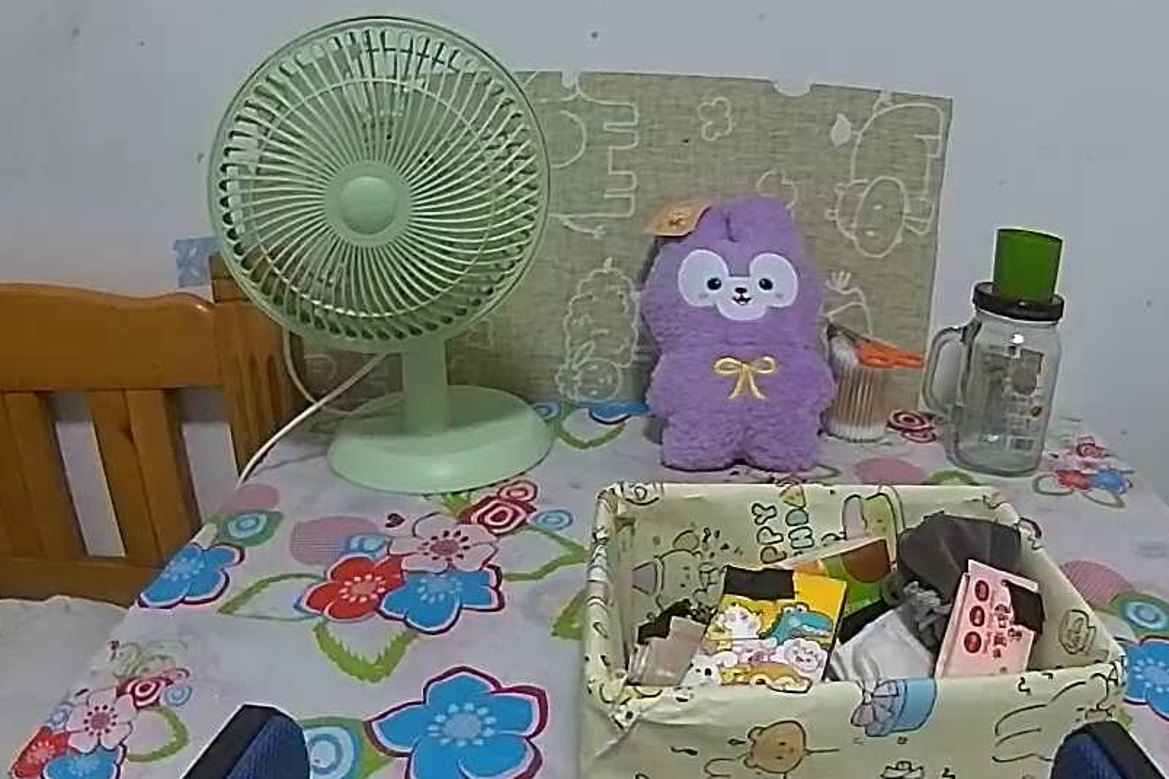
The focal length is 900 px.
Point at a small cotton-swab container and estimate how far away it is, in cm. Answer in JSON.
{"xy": [860, 387], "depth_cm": 71.7}
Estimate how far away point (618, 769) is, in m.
0.292
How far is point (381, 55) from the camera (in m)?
0.470
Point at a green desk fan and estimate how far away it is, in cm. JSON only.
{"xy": [381, 244], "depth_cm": 50.7}
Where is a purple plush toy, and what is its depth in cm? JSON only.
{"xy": [739, 343], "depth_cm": 65.8}
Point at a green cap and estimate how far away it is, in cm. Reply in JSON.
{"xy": [1027, 268], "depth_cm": 62.9}
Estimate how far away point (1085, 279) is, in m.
0.771
